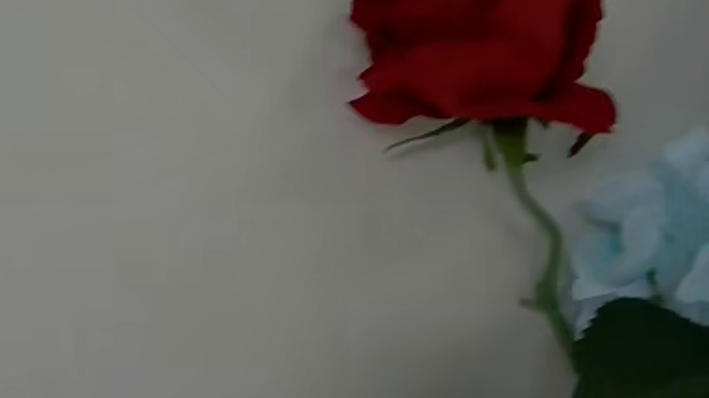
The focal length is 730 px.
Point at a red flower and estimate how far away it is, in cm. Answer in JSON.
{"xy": [485, 17], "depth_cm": 21.7}
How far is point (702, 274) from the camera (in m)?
0.21
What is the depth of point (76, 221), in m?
0.26
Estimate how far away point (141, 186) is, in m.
0.26
